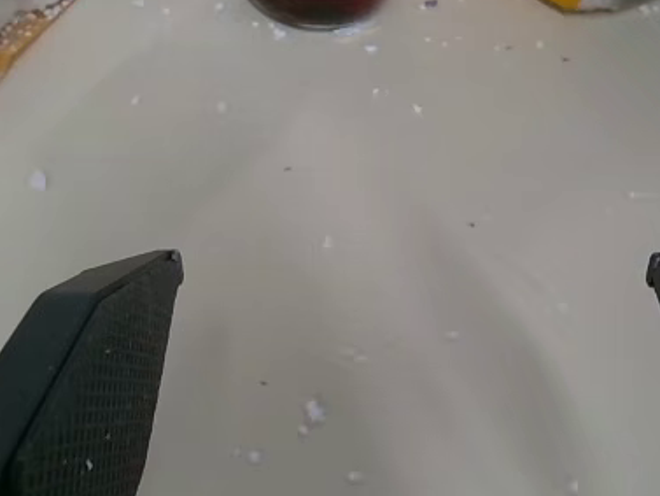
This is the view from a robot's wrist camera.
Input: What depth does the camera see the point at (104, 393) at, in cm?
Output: 7.6 centimeters or so.
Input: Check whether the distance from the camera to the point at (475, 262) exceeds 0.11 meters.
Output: Yep.
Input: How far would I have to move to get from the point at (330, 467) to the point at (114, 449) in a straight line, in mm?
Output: Estimated: 83 millimeters.
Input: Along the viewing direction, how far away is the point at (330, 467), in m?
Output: The point at (330, 467) sits about 0.153 meters away.
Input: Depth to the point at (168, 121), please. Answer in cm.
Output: 20.2 centimeters, roughly.
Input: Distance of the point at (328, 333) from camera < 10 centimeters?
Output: Nope.
